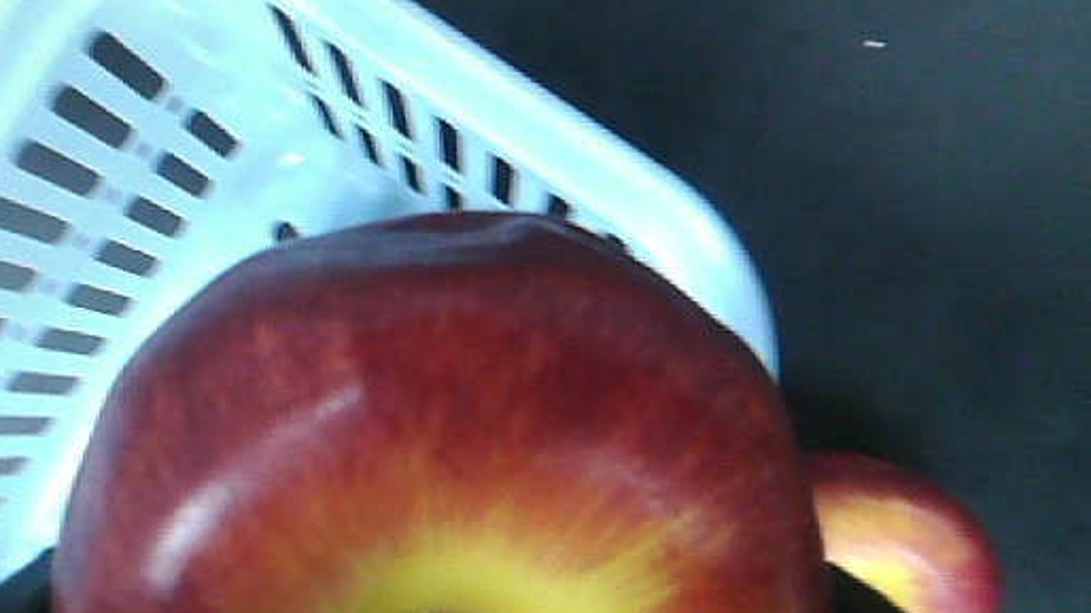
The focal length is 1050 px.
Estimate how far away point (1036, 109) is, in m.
0.377
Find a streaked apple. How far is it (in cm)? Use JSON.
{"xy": [892, 524], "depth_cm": 31.3}
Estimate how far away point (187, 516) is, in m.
0.091
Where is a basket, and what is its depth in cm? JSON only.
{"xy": [175, 85], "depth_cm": 29.2}
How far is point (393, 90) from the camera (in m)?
0.283
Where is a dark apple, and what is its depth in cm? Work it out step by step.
Position in the image: (442, 584)
Opposite edges: (56, 562), (820, 562)
Apparent size = 820 - 56 = 764 px
Real size ≈ 7.3 cm
Depth = focal length × real size / apparent size = 1050 × 7.3 / 764 = 10.0 cm
